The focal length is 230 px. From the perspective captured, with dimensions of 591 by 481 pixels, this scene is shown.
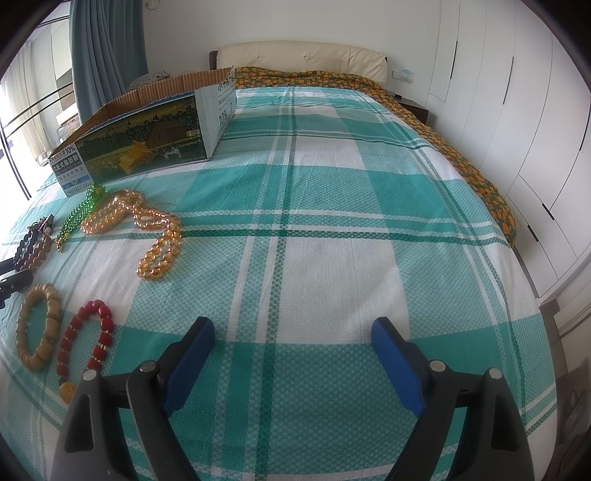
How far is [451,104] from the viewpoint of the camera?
1477 millimetres

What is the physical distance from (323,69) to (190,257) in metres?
2.297

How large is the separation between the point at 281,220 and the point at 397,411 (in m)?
0.147

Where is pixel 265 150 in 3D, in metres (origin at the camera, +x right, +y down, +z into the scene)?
(-0.030, -0.122, 0.242)

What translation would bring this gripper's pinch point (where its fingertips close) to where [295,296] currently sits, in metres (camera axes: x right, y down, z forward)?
(0.001, -0.013, 0.001)

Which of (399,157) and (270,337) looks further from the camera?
(399,157)

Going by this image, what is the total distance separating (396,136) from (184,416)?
0.391 m

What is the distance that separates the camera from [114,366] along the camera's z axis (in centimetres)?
9.5

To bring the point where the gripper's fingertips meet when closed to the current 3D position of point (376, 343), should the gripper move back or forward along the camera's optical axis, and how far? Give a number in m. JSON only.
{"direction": "back", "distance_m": 0.027}

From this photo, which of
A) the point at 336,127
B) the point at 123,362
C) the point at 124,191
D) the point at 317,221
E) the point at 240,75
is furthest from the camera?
the point at 240,75

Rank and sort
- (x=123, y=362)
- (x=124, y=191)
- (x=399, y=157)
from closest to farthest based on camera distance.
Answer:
(x=123, y=362)
(x=124, y=191)
(x=399, y=157)

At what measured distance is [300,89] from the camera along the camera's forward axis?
499mm

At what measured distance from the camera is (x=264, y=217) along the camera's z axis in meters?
0.171

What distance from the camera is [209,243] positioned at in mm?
155

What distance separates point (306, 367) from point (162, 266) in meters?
0.113

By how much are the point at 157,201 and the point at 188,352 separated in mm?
171

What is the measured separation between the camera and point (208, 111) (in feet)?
0.644

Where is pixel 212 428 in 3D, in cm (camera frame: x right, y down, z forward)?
(-3.8, 8.4, 8.2)

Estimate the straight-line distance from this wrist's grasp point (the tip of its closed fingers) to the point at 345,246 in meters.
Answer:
0.061

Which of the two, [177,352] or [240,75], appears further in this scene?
[240,75]

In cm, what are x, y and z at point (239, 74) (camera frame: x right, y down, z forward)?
(-45.8, -159.2, 148.8)

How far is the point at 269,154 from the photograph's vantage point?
23.4 centimetres

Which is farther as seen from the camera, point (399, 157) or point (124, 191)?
point (399, 157)

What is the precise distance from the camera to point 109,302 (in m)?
0.122

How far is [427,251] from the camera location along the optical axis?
0.492ft

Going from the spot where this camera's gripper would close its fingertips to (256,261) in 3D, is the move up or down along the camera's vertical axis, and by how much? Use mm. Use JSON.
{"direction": "up", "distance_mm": 33}

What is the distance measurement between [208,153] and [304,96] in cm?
35.1
